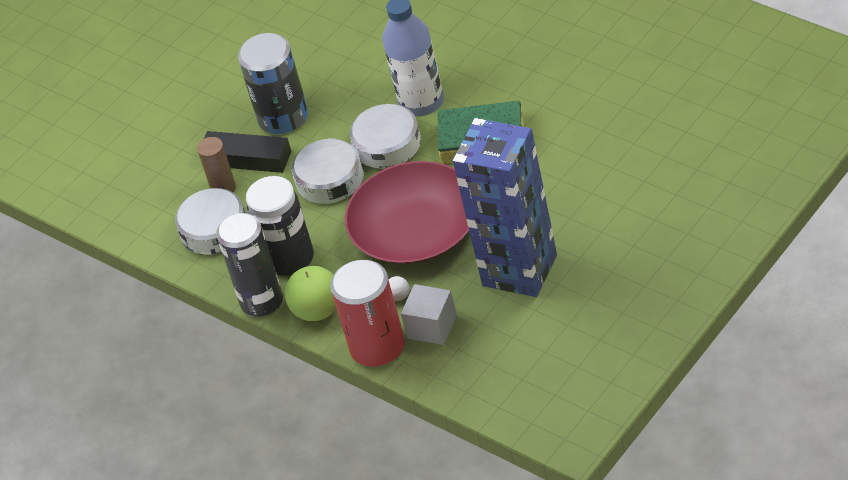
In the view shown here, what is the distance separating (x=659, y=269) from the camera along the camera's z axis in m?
3.239

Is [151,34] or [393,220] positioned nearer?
[393,220]

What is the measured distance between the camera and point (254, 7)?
3658mm

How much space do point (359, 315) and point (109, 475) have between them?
1.118 metres

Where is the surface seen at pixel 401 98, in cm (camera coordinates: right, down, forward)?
(-2.8, -17.7, 345.9)

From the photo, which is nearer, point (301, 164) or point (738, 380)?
point (301, 164)

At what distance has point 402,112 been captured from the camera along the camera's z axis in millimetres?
3432

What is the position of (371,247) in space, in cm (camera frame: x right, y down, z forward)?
(-6.3, 0.9, 332.0)

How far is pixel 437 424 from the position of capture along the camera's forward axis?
10.404 ft

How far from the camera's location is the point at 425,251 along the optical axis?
331.4 centimetres

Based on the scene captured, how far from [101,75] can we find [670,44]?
745mm

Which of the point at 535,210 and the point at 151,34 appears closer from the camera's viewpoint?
the point at 535,210

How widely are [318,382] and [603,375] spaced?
1.115m

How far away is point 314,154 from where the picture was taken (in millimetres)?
3409

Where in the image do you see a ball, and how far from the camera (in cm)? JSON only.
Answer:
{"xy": [399, 288], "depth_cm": 325.3}

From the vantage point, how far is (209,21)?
365.4 cm

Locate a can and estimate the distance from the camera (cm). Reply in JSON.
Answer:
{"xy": [327, 171], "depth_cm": 338.6}

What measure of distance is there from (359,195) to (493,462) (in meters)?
0.801

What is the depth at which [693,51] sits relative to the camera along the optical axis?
346.6 centimetres
